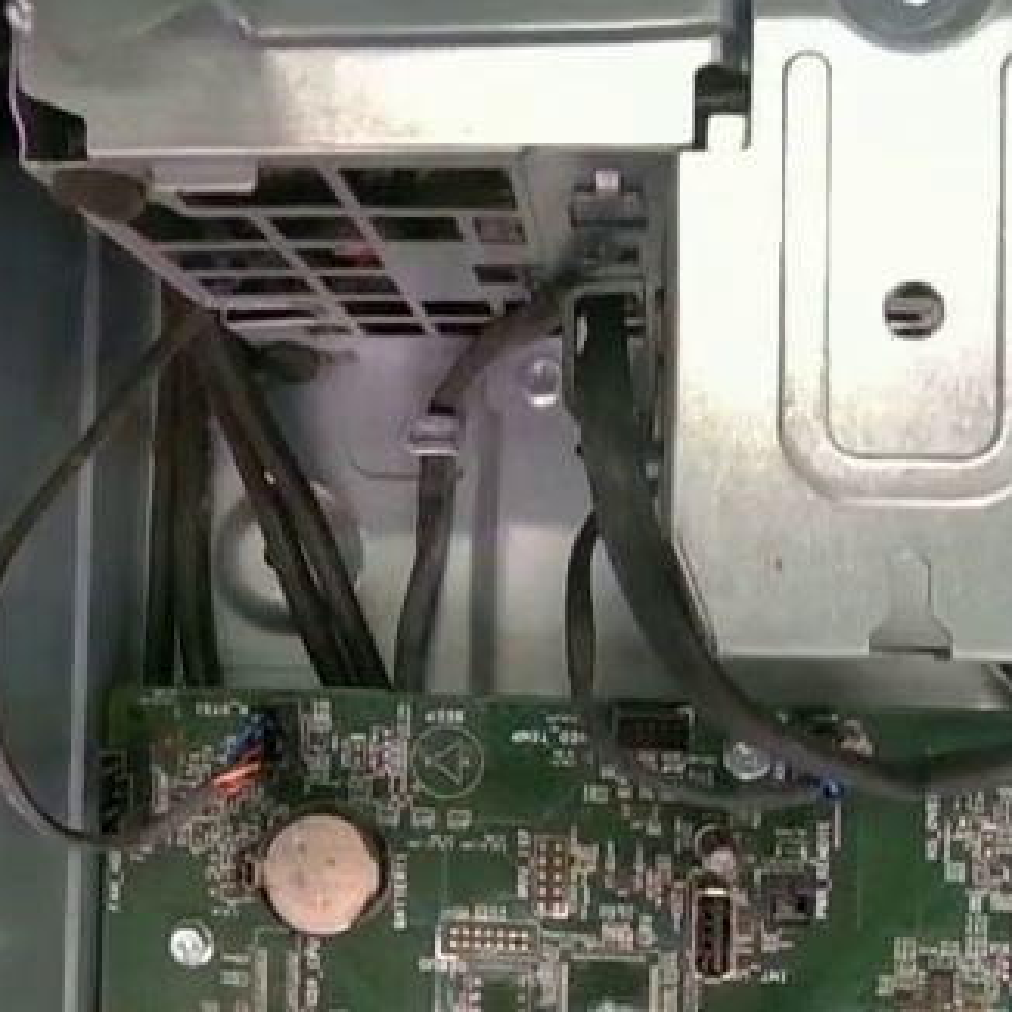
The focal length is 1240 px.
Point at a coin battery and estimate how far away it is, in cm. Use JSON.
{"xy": [321, 867], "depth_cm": 20.5}
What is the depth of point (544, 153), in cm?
13.3
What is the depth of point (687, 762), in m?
0.207
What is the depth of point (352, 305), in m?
0.198
